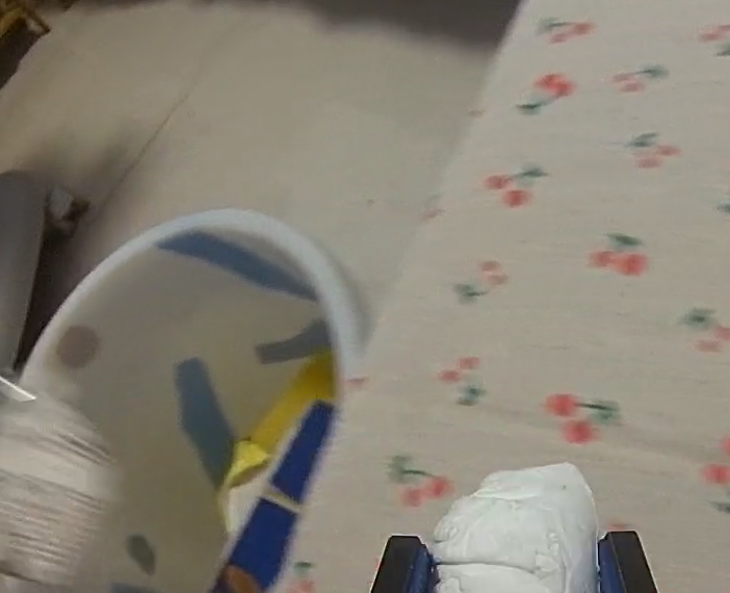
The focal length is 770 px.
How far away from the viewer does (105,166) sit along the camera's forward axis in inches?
40.76

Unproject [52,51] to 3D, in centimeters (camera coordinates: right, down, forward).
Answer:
(-63.5, -48.3, 140.6)

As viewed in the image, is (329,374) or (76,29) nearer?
(329,374)

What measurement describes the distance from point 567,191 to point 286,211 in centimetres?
57.9

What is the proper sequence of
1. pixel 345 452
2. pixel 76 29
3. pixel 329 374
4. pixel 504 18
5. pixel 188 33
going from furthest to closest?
1. pixel 76 29
2. pixel 188 33
3. pixel 504 18
4. pixel 329 374
5. pixel 345 452

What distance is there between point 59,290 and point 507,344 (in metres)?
0.87

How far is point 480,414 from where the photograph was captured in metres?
0.20

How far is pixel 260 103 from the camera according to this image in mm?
899

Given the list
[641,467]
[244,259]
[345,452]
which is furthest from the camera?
[244,259]

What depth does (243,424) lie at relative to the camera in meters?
0.42

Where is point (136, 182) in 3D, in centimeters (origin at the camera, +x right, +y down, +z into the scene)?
(-29.7, -14.7, 96.9)

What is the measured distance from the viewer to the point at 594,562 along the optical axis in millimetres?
95

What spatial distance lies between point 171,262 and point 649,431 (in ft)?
0.73

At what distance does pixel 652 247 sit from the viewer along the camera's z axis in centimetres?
19.6

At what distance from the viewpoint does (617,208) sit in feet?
0.68

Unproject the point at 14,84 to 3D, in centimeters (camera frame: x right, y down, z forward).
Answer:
(-73.3, -43.3, 144.3)

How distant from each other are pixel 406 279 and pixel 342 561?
0.09 metres

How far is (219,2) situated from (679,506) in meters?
1.09

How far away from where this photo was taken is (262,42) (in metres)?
0.97

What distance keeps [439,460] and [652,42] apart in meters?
0.15

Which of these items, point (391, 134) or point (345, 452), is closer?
point (345, 452)

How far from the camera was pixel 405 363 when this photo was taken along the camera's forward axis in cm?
22.0

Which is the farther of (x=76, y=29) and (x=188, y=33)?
(x=76, y=29)
